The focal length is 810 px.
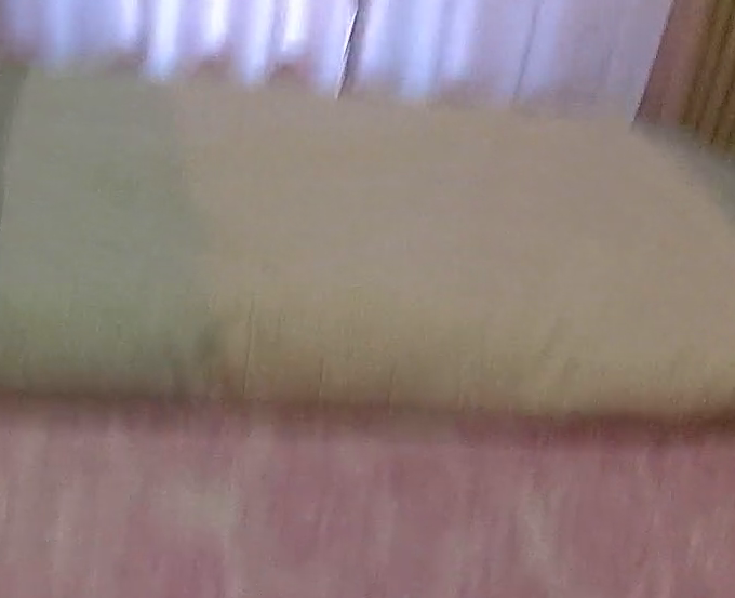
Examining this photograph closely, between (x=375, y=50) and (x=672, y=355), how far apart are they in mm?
1096

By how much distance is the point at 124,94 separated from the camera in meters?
1.09

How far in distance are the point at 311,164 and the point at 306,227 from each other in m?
0.17

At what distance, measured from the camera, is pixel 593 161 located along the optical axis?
1307mm

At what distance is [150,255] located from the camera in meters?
0.76

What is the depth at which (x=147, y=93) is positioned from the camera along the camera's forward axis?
3.662ft

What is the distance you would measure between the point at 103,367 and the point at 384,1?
126.5 centimetres

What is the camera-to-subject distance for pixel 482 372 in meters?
0.77

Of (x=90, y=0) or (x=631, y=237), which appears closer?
(x=631, y=237)

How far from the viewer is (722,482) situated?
33.97 inches

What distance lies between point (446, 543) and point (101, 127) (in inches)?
25.96

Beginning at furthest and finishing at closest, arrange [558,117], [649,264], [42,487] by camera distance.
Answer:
[558,117] → [649,264] → [42,487]

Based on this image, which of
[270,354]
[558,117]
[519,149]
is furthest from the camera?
[558,117]

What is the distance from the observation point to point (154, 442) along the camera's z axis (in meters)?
0.69

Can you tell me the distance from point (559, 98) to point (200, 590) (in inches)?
62.48

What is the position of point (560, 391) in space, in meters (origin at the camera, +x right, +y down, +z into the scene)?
(0.194, 0.085, 0.793)

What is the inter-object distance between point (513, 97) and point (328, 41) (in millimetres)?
454

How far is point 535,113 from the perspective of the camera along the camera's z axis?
144.7 cm

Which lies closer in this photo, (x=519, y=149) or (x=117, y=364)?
(x=117, y=364)

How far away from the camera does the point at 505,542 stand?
697 millimetres

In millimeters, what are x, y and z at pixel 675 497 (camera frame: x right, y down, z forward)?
(340, 195, 815)

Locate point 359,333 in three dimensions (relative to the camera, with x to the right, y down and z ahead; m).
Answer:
(-0.007, 0.031, 0.744)

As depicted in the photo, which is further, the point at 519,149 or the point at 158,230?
the point at 519,149
